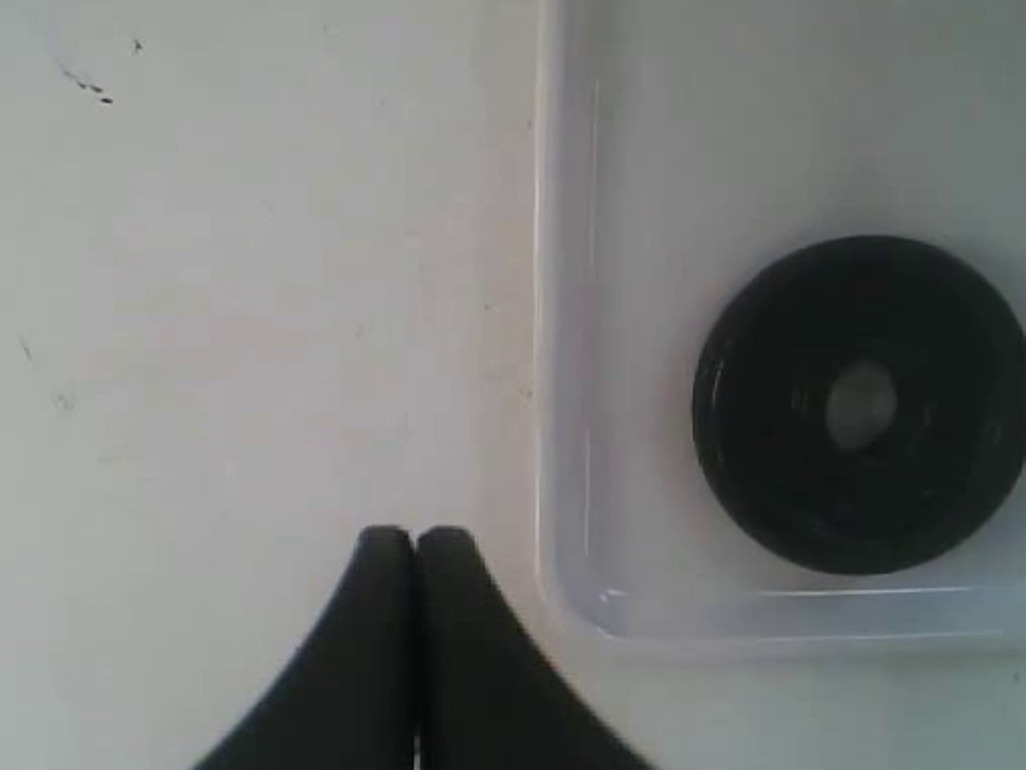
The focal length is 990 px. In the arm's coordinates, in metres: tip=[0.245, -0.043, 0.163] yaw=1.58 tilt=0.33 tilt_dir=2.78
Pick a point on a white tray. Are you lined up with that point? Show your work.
White tray: pixel (568, 300)
Going straight down, the gripper lands at: (336, 421)
Gap right in the picture ≈ 0.063 m
Gap up in the picture ≈ 0.033 m
Picture right, in the arm's axes = (cos(yaw), sin(yaw)) = (cos(1.58), sin(1.58)) = (-0.009, 1.000)
Picture up, in the arm's axes = (-sin(yaw), cos(yaw)) = (-1.000, -0.009)
Move = gap right · picture right + gap up · picture up = 0.063 · (-0.009, 1.000) + 0.033 · (-1.000, -0.009) = (-0.034, 0.063) m
Goal = tip + move = (0.245, -0.043) + (-0.034, 0.063) = (0.211, 0.020) m
Distance to move = √((-0.034)² + 0.063²) = 0.072 m
Lined up (within 0.02 m)? 0.072 ≥ 0.02, so no
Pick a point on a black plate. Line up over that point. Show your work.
Black plate: pixel (867, 403)
Going straight down, the gripper lands at: (336, 421)
Gap right in the picture ≈ 0.141 m
Gap up in the picture ≈ 0.007 m
Picture right, in the arm's axes = (cos(yaw), sin(yaw)) = (cos(1.58), sin(1.58)) = (-0.009, 1.000)
Picture up, in the arm's axes = (-sin(yaw), cos(yaw)) = (-1.000, -0.009)
Move = gap right · picture right + gap up · picture up = 0.141 · (-0.009, 1.000) + 0.007 · (-1.000, -0.009) = (-0.008, 0.141) m
Goal = tip + move = (0.245, -0.043) + (-0.008, 0.141) = (0.237, 0.098) m
Distance to move = √((-0.008)² + 0.141²) = 0.141 m
Already lined up (within 0.02 m)? 0.141 ≥ 0.02, so no
